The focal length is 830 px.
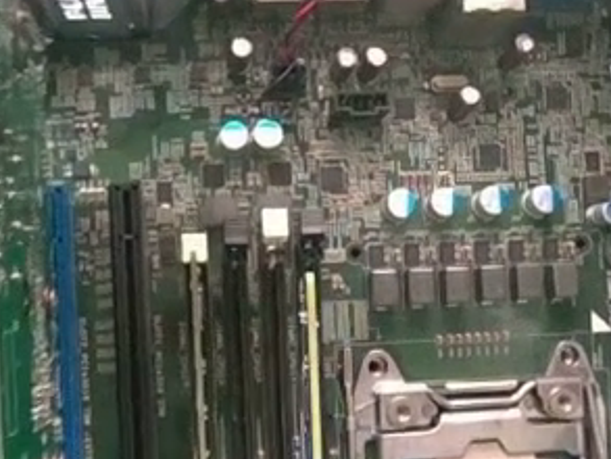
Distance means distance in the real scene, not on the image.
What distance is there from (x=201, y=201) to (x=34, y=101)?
54mm

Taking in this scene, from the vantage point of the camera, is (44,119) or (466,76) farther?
(466,76)

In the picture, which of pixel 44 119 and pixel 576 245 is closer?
pixel 44 119

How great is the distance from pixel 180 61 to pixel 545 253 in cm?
11.8

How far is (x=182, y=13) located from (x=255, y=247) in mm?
70

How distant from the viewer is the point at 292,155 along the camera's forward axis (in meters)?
0.237

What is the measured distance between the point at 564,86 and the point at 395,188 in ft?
0.202

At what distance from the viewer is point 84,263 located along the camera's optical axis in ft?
0.744

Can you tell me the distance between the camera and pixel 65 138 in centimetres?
23.0

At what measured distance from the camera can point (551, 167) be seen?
0.246 meters

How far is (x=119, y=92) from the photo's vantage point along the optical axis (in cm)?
23.4

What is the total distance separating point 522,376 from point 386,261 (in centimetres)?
5.1

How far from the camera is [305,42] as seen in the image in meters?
0.240

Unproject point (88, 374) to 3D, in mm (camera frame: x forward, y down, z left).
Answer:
(224, 40, 60)

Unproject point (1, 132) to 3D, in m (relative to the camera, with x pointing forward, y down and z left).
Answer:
(0.165, -0.019, 0.061)

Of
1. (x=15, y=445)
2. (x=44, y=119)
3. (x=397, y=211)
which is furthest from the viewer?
(x=397, y=211)

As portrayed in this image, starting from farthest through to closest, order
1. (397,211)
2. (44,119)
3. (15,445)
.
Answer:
(397,211), (44,119), (15,445)

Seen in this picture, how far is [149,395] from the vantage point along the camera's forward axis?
0.220m

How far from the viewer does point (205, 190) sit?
9.18 inches

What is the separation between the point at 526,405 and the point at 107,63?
6.00 inches

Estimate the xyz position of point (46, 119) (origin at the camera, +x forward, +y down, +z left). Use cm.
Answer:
(23.1, -3.0, 7.2)

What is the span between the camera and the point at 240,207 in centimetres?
23.4

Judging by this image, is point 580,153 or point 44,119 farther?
point 580,153
